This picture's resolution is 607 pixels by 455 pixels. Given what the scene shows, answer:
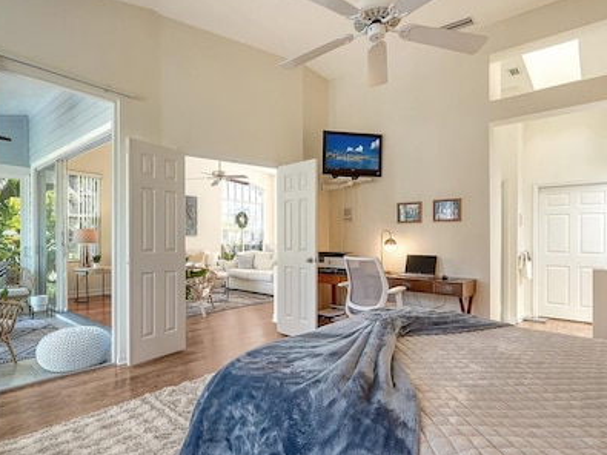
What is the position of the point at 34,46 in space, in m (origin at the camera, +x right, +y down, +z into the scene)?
(-2.12, -1.42, 3.06)

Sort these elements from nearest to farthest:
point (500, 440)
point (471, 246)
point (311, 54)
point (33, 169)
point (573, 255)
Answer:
point (500, 440) → point (311, 54) → point (471, 246) → point (573, 255) → point (33, 169)

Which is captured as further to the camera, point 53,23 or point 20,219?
point 20,219

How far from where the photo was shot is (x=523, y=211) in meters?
5.33

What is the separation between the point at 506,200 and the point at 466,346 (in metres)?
4.23

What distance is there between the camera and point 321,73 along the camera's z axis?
537 centimetres

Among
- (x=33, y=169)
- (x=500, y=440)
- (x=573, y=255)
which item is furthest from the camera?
(x=33, y=169)

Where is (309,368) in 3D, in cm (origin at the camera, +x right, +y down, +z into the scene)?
(2, 47, 125)

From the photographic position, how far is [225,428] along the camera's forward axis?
1246mm

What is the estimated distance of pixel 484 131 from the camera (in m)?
4.12

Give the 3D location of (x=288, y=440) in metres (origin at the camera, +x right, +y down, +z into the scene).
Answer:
(-0.04, 0.59, 1.04)

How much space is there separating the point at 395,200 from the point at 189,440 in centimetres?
407

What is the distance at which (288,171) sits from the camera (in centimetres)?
475

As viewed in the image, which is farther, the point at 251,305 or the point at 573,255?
the point at 251,305

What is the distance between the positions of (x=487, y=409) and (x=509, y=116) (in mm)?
3787

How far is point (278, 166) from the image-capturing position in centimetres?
486

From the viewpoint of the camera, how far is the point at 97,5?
134 inches

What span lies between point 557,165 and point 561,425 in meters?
5.25

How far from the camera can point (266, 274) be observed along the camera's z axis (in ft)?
24.1

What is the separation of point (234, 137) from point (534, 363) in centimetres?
379

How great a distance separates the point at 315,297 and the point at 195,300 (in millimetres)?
2658

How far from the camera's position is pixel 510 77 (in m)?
4.77
